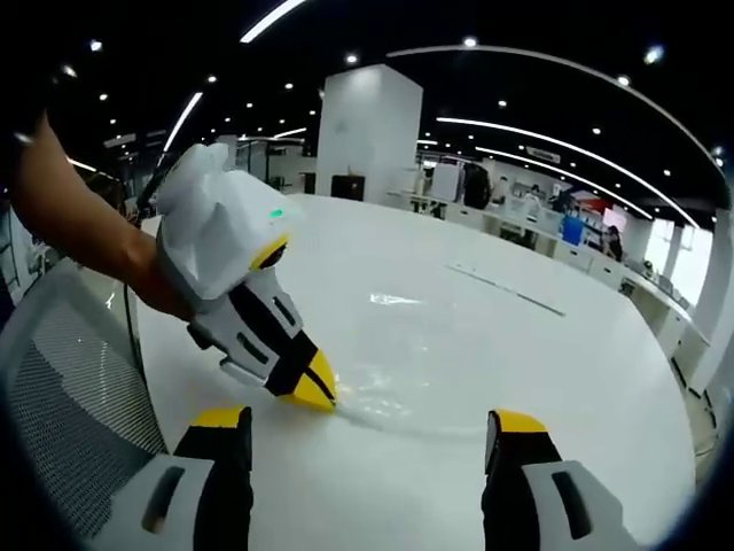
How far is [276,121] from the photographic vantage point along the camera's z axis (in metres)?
4.062

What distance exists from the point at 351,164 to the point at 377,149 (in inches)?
14.04

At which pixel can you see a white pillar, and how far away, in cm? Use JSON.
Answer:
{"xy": [367, 127], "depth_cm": 224.8}

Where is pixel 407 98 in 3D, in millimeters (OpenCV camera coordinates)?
(500, -2417, 2272)

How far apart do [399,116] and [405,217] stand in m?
2.178

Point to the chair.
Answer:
(56, 392)

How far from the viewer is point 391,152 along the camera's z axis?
2.506 m

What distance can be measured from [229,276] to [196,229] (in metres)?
0.028

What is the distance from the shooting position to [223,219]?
3.70 inches

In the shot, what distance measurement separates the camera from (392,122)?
91.31 inches

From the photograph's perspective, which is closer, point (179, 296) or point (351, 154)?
point (179, 296)

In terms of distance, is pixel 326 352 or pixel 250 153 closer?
pixel 326 352

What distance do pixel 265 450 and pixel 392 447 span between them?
102 millimetres

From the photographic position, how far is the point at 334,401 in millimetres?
198

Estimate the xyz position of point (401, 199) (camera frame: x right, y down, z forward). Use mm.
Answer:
(418, -1129, 2769)

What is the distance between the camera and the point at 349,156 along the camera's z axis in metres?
2.497

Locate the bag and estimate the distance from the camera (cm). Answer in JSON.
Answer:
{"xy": [396, 413], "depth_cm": 19.8}

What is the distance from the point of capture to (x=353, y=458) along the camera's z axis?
15.5 cm

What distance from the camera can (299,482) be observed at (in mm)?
130

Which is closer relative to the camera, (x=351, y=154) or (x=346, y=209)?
(x=346, y=209)
